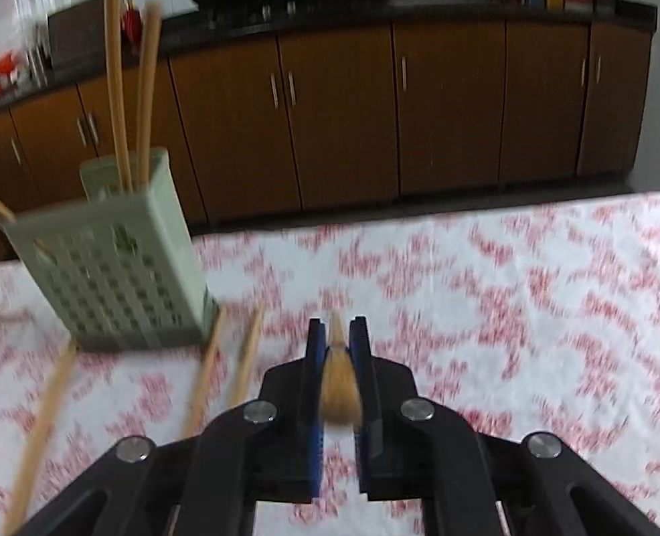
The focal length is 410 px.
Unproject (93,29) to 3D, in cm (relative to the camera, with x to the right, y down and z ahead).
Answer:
(-112.8, -108.7, 145.6)

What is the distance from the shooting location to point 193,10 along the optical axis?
1519mm

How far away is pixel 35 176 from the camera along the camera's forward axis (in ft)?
4.51

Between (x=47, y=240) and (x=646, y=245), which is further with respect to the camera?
(x=646, y=245)

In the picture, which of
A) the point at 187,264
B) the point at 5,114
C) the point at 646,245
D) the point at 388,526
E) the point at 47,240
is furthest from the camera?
the point at 5,114

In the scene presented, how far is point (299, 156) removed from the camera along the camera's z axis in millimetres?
1438

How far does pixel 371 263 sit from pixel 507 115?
1.29 meters

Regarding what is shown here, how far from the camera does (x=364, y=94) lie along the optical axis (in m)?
1.30

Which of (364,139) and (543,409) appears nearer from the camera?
(543,409)

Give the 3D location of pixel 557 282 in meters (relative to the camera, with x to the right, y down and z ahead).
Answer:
(0.203, 0.016, 0.327)

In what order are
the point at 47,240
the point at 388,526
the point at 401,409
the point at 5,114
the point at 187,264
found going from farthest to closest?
the point at 5,114, the point at 187,264, the point at 47,240, the point at 388,526, the point at 401,409

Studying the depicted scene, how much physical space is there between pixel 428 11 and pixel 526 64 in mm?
422

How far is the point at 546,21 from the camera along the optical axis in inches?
44.33

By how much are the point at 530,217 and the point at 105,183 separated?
41.2cm

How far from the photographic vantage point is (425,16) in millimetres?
1133

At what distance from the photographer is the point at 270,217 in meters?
1.62

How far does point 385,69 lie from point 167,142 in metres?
0.81

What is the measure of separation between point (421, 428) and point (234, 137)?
4.695ft

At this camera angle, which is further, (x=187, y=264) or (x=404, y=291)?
(x=404, y=291)

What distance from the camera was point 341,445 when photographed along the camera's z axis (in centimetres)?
23.9

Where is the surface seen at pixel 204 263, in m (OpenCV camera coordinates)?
(-0.125, -0.003, 0.397)

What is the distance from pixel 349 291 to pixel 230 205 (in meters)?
1.29

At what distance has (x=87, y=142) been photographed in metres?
1.32
